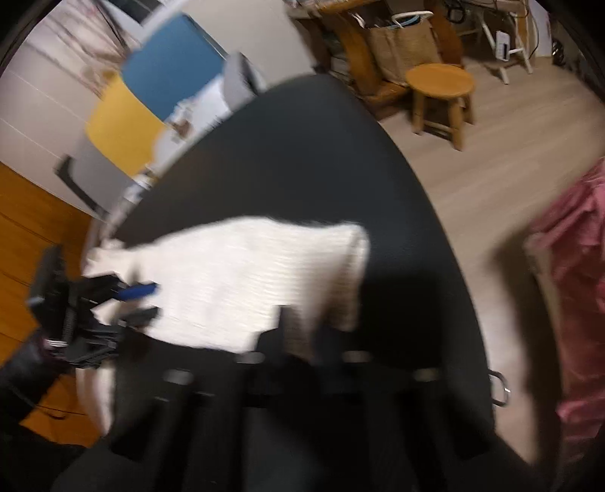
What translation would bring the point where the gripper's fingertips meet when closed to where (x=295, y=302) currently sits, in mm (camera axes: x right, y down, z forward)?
(-3, -6, 12)

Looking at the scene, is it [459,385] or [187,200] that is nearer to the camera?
[459,385]

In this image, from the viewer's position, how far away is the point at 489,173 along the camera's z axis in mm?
518

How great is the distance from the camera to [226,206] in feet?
0.71

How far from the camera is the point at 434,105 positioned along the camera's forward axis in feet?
2.24

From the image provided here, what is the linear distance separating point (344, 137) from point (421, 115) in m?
0.69

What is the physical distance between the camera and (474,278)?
469 millimetres

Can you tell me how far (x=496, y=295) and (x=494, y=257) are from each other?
100mm

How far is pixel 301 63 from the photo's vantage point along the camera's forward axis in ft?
3.09

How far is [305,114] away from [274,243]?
0.15 metres

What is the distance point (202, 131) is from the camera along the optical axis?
64.6cm

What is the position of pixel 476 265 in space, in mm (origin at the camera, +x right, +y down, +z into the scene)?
(464, 33, 476)

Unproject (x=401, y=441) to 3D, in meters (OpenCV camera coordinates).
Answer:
(0.027, 0.050, 0.042)

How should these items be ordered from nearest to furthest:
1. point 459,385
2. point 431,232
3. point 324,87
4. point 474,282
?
point 459,385 < point 431,232 < point 324,87 < point 474,282

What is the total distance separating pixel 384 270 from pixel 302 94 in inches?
9.40

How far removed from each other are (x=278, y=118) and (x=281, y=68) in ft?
3.61

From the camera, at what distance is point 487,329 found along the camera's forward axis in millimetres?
408

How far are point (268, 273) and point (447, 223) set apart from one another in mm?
598

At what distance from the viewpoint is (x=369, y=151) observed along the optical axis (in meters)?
0.15

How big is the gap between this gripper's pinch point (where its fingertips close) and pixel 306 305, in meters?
0.01

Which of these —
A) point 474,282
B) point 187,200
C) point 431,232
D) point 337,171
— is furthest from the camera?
point 474,282

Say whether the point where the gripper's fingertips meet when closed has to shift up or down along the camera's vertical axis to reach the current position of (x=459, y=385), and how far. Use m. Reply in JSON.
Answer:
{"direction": "down", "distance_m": 0.028}

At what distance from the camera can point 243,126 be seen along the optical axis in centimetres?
27.9

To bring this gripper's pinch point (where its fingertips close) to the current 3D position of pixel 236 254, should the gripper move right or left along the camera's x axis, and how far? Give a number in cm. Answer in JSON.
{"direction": "left", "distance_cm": 5.0}

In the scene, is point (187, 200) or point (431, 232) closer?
point (431, 232)

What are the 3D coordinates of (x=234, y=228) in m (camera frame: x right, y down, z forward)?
(-0.054, -0.021, 0.191)
